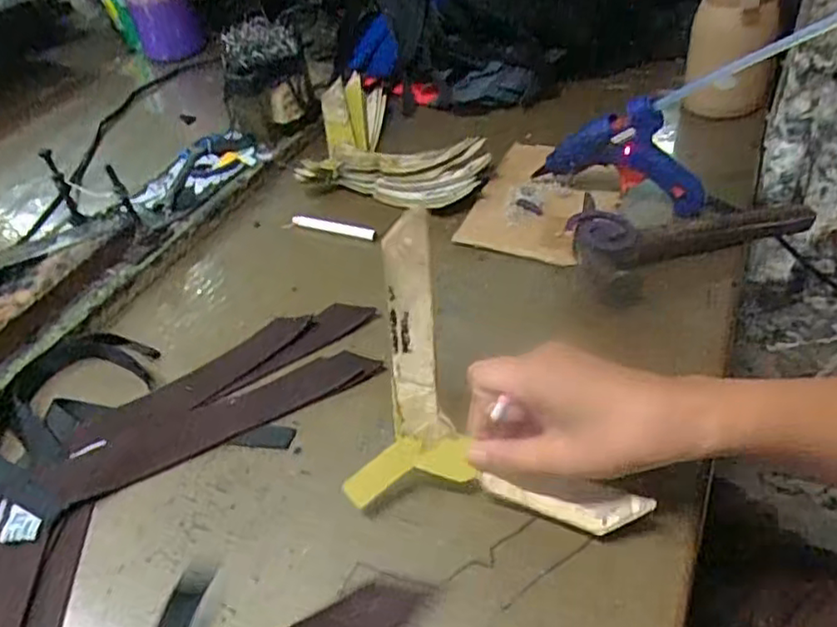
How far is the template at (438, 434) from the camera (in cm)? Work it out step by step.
Endpoints: (392, 224), (629, 524)
True size ≈ 21.2 cm
Size in pixels = √((629 - 392)² + (524 - 224)²) = 382 px
Focal length ≈ 650 px
Distance from the camera = focal length · true size / size in pixels = 650 · 21.2 / 382 = 36.1 cm
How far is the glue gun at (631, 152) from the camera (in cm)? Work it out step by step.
Endpoints: (546, 157), (705, 202)
True size ≈ 13.7 cm
Size in pixels = √((705 - 546)² + (202 - 157)²) = 165 px
Distance from the camera = focal length · true size / size in pixels = 650 · 13.7 / 165 = 54.0 cm
